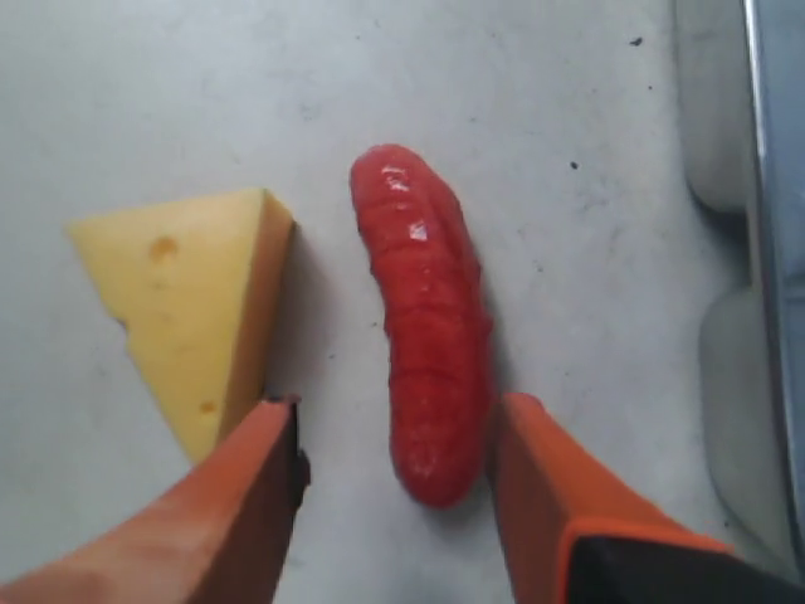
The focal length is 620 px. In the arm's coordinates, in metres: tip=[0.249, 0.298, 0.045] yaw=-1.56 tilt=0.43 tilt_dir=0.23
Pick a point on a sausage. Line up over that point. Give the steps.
Sausage: at (421, 340)
Going straight down, the gripper lands at: (407, 414)
Error right in the picture ≈ 0.003 m
Error up in the picture ≈ 0.018 m
Picture right, in the arm's axes = (cos(yaw), sin(yaw)) = (cos(-1.56), sin(-1.56)) = (0.011, -1.000)
Picture up, in the arm's axes = (-sin(yaw), cos(yaw)) = (1.000, 0.011)
Move = error right × picture right + error up × picture up = 0.003 × (0.011, -1.000) + 0.018 × (1.000, 0.011) = (0.018, -0.003) m
New position = tip + move = (0.249, 0.298) + (0.018, -0.003) = (0.267, 0.295) m
Length of the move = √(0.018² + (-0.003)²) = 0.018 m
Already lined up (within 0.02 m)? 0.018 < 0.02, so yes
